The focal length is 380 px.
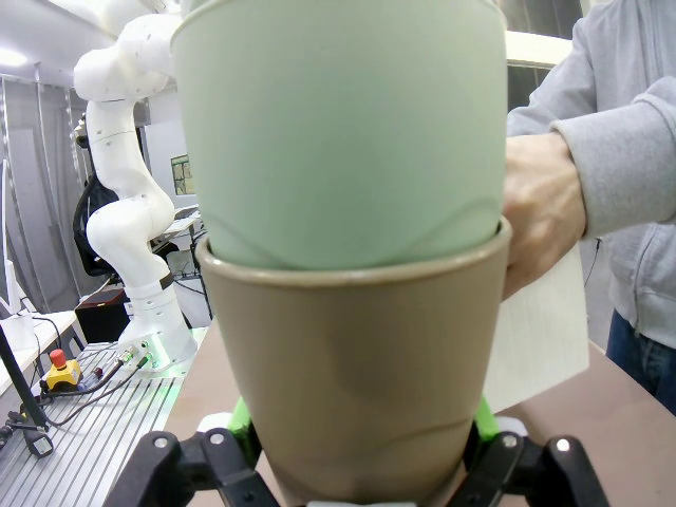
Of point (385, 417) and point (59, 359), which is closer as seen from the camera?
point (385, 417)

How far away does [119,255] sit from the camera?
695 millimetres

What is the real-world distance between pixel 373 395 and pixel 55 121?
4852mm

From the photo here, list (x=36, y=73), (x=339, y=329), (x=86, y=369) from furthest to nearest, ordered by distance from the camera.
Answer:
(x=36, y=73), (x=86, y=369), (x=339, y=329)

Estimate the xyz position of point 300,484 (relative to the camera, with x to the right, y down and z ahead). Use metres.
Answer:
(-0.010, 0.058, 0.091)

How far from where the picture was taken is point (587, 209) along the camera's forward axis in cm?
19.9

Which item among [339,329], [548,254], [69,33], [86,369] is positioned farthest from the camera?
[69,33]

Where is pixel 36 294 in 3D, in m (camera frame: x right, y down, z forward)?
(-2.953, 0.264, 2.890)

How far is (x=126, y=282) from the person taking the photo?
0.757 metres

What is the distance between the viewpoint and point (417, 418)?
0.076m

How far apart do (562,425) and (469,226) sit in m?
0.393

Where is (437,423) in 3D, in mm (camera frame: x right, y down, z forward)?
(23, 35, 79)

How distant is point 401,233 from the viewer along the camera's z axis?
6.1 cm

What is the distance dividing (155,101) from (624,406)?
668.6cm

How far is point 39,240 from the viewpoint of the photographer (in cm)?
299.3

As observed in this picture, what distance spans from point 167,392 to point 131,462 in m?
0.759

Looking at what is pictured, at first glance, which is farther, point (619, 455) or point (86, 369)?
point (86, 369)

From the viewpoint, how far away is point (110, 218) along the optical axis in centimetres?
65.8

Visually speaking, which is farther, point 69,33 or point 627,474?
point 69,33

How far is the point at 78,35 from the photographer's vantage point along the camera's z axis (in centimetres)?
239.5

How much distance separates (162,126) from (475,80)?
20.626 ft

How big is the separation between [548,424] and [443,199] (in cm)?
39.9

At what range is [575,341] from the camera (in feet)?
0.790
